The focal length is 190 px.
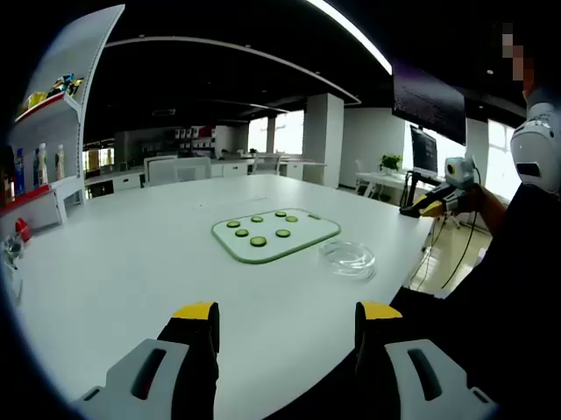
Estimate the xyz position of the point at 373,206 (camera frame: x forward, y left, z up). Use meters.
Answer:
(0.704, -0.360, 0.026)

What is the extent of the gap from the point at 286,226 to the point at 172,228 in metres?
0.290

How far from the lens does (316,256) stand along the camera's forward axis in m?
0.337

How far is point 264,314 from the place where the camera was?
201 mm

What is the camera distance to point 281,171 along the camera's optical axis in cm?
326.3

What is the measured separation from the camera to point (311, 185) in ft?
3.388

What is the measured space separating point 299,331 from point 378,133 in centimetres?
528.8

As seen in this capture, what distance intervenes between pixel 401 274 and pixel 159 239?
1.629ft

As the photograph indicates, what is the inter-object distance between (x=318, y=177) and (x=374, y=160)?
1.743 metres

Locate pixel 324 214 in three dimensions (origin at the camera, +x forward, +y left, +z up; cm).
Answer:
(56.6, -11.9, -0.5)

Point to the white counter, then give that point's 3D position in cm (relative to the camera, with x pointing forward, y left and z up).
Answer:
[131, 262], at (24.4, 28.4, -9.2)

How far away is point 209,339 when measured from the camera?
0.219ft

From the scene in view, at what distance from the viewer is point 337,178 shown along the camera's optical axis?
15.115 feet

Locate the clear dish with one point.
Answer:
(348, 259)

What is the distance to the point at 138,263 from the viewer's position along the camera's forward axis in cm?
24.7

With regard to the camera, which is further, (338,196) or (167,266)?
(338,196)

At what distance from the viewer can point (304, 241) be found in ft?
1.259

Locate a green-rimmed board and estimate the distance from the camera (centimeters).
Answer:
(307, 236), 40.6 centimeters

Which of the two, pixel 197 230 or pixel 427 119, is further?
pixel 427 119

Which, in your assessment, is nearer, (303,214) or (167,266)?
(167,266)
